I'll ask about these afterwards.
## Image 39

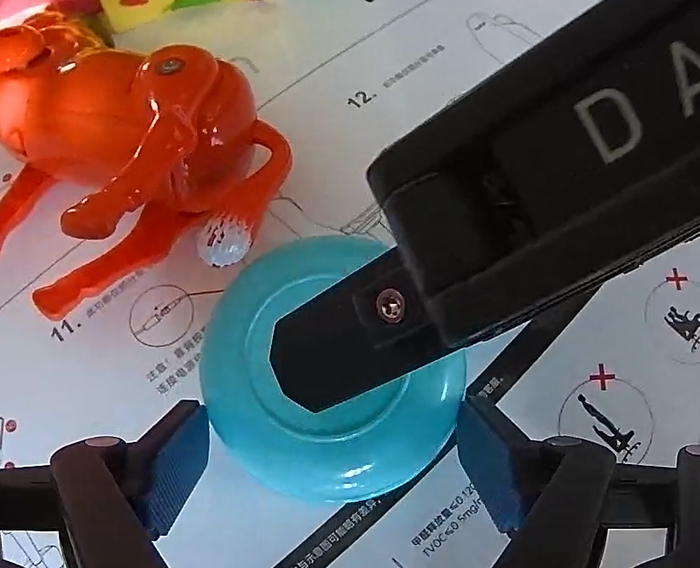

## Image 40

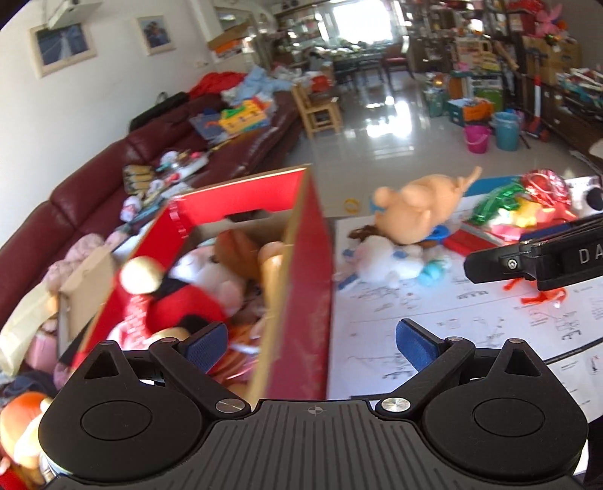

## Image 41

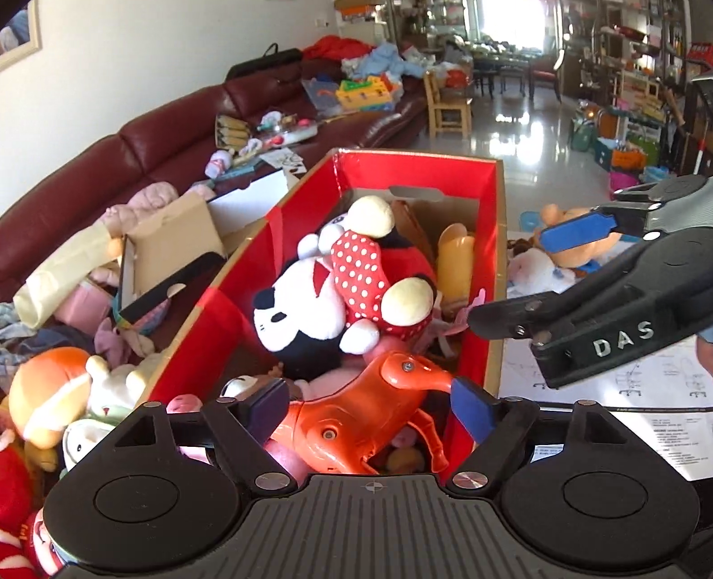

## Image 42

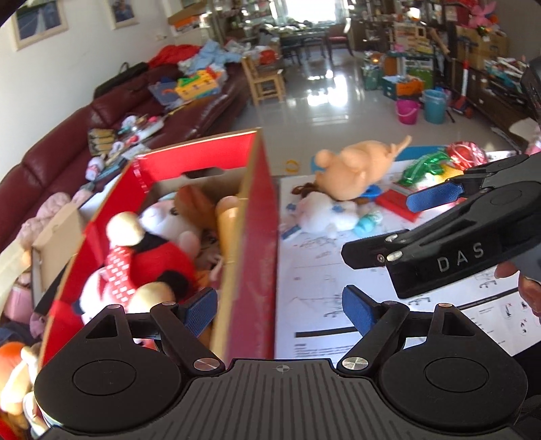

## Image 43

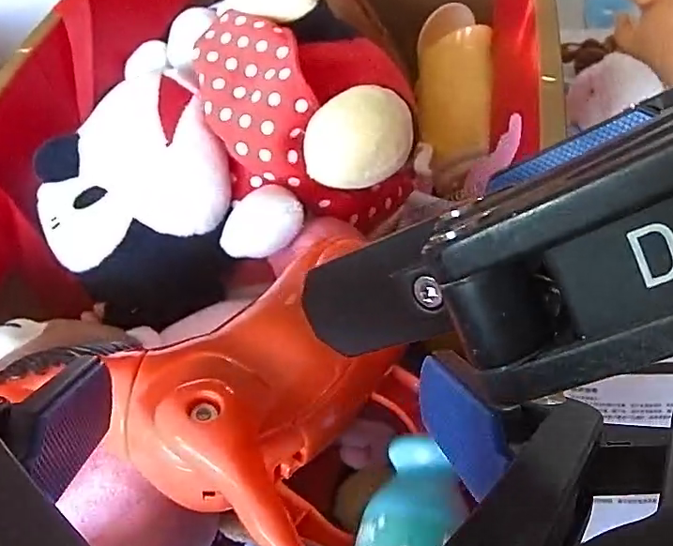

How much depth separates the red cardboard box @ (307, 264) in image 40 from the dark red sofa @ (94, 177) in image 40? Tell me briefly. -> About 86.6cm further away.
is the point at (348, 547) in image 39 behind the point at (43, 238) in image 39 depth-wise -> no
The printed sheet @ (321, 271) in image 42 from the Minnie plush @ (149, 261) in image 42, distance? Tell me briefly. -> Just about 29.6cm.
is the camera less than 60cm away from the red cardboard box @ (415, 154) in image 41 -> yes
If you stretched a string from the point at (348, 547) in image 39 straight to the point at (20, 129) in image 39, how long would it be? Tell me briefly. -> About 15.9cm.
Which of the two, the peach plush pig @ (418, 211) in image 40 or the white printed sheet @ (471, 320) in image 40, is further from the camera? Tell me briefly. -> Probably the peach plush pig.
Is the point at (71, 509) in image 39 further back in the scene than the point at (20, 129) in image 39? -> no
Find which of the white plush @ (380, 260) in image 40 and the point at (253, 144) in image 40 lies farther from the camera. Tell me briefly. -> The point at (253, 144) in image 40 is the farther one.
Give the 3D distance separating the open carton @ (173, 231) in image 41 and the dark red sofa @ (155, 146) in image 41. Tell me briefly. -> Approximately 88.4cm.
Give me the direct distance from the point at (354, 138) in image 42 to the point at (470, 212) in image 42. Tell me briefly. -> Looks like 181.0cm.
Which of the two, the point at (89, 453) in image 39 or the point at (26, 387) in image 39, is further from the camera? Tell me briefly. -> The point at (26, 387) in image 39 is the farther one.
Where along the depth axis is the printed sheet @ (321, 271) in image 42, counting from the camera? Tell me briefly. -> Somewhere near 43.9cm.
